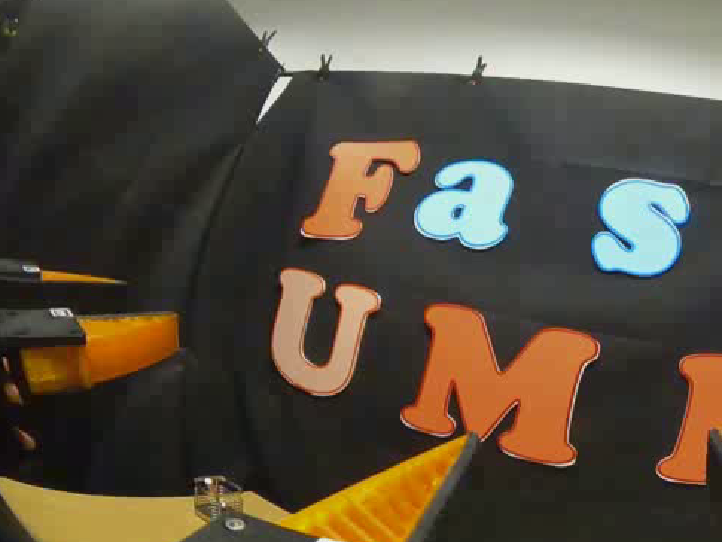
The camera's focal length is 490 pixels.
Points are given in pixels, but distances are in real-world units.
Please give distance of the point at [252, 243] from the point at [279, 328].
23.7 centimetres
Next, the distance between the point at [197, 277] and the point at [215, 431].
38.0 centimetres
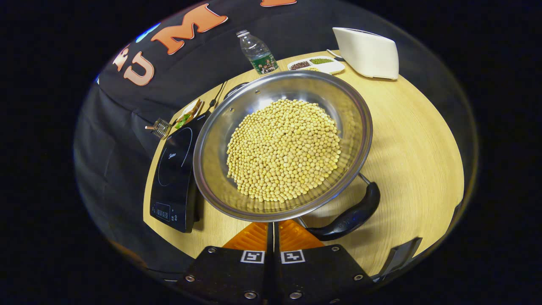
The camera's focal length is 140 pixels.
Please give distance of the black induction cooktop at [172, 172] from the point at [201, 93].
66.0 centimetres
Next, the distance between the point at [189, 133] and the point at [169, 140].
15.0 centimetres
